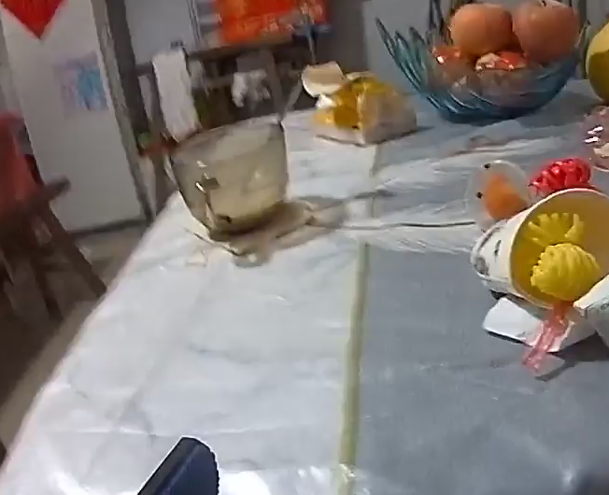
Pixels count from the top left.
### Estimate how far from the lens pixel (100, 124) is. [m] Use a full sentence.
In camera coordinates, pixel (100, 124) has a depth of 2.43 m.

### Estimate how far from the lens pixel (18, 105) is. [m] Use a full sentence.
In camera coordinates, pixel (18, 105) has a depth of 2.44 m.

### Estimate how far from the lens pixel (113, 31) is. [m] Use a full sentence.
In camera coordinates, pixel (113, 31) has a depth of 2.50 m.

